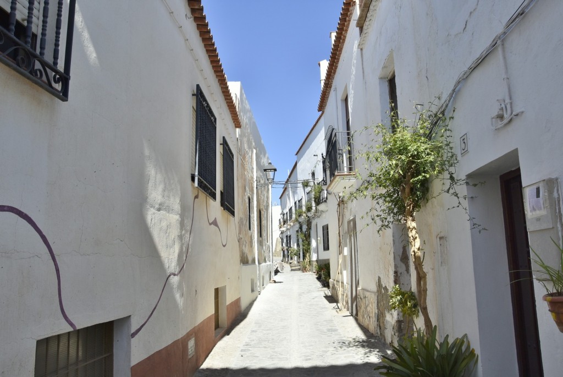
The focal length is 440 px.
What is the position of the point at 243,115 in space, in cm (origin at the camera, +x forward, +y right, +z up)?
(1330, -115, 219)

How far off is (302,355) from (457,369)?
11.2ft

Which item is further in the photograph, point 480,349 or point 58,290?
point 480,349

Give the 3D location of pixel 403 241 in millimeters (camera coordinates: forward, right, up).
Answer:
(6715, 1854, -808)

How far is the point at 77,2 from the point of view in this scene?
309cm

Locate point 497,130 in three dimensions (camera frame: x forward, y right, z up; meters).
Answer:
(3.33, 1.63, 0.43)

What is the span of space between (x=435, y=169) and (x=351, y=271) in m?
6.94

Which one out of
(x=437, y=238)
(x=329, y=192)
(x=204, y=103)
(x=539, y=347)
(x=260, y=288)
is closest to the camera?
(x=539, y=347)

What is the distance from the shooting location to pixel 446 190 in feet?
14.4

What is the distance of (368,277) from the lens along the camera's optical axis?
8.77m

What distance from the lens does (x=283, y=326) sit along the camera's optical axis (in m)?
9.59

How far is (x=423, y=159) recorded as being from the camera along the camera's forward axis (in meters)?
4.36

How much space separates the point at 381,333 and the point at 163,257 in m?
4.49

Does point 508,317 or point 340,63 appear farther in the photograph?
point 340,63

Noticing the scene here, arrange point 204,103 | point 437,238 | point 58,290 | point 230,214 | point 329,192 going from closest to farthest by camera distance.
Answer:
point 58,290, point 437,238, point 204,103, point 230,214, point 329,192

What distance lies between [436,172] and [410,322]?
307 cm

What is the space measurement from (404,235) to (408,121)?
2016mm

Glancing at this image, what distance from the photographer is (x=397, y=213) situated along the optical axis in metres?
5.34

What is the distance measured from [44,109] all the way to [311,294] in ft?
43.9

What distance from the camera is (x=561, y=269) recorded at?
257 centimetres

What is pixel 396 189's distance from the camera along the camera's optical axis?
5.12m

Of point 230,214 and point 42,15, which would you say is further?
point 230,214

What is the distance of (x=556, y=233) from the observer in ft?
8.76
